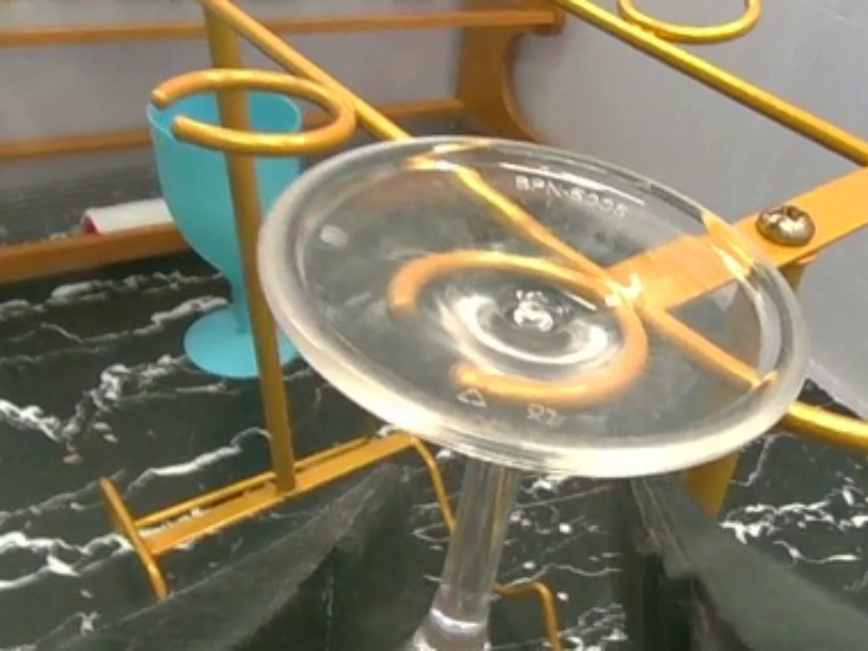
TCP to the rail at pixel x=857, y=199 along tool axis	4.6 centimeters
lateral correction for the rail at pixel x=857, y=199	right
